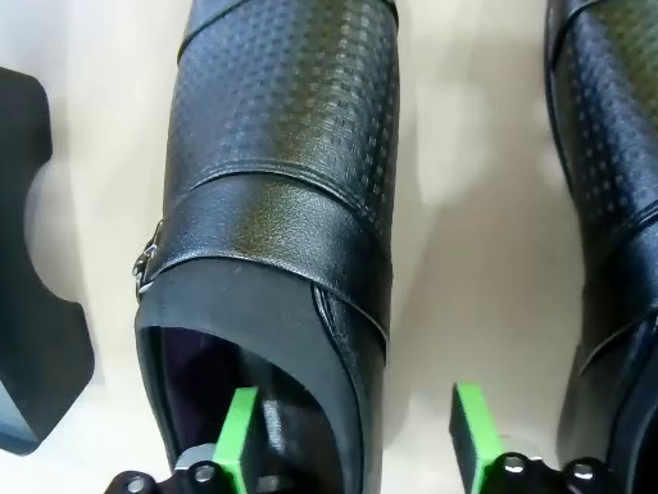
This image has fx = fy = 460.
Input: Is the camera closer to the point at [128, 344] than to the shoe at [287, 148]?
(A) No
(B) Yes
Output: A
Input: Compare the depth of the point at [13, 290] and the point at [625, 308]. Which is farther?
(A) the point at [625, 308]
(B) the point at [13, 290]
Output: B
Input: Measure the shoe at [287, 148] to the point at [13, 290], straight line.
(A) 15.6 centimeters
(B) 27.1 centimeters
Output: A
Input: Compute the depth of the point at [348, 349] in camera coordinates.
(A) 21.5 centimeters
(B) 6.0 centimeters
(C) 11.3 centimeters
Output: C
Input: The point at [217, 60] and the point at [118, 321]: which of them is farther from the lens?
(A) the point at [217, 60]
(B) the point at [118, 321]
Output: B
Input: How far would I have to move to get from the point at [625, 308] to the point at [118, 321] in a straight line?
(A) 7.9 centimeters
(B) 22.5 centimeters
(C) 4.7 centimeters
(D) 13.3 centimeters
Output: B
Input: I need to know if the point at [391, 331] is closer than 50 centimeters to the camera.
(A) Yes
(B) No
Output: A
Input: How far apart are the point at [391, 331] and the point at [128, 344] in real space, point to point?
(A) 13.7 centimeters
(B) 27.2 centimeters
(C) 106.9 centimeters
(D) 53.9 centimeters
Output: A
